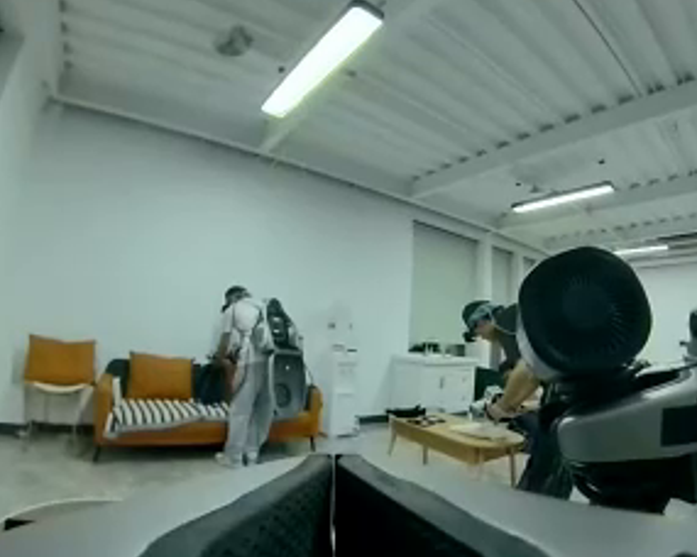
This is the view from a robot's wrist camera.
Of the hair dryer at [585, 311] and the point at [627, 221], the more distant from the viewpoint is the point at [627, 221].
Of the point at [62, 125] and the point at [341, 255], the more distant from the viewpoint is the point at [341, 255].
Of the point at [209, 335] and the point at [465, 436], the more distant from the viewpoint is the point at [209, 335].
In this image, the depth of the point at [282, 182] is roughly 12.0 ft.
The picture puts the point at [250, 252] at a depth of 11.1 ft.
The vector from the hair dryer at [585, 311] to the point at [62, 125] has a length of 12.1 ft.
